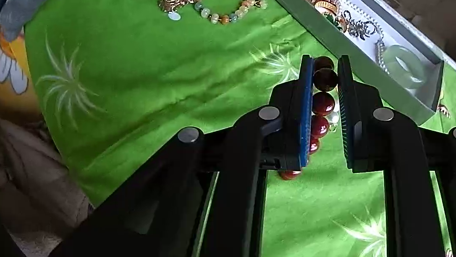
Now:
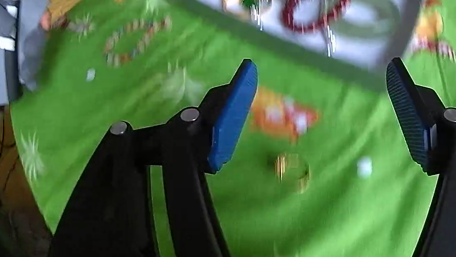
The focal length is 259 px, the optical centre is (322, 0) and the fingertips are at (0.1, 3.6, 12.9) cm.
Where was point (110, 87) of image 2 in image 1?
[205, 41]
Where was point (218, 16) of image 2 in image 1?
[317, 20]
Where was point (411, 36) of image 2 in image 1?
[438, 94]
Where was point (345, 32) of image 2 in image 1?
[389, 70]
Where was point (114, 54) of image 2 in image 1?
[205, 7]
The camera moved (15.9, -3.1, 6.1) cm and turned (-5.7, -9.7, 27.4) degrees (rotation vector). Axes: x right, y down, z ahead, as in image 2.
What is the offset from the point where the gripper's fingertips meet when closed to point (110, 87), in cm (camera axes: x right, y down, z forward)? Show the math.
In image 1: (205, 41)
Lens distortion: too large to triangulate
Depth by eye ≈ 17.7 cm
Right of the camera ≈ -20.5 cm
Down from the camera ≈ 8.4 cm
Offset = (right, down, depth) - fingertips = (-20.5, 8.4, 17.7) - (0.1, 3.6, 12.9) = (-20.6, 4.8, 4.8) cm
Would the fingertips close on that exact spot? no
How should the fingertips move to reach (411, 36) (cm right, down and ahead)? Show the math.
In image 1: (438, 94)
Lens distortion: too large to triangulate
Depth by eye ≈ 21.5 cm
Right of the camera ≈ 7.7 cm
Down from the camera ≈ 3.1 cm
Offset = (right, down, depth) - fingertips = (7.7, 3.1, 21.5) - (0.1, 3.6, 12.9) = (7.6, -0.5, 8.6) cm
Would the fingertips close on that exact spot? no
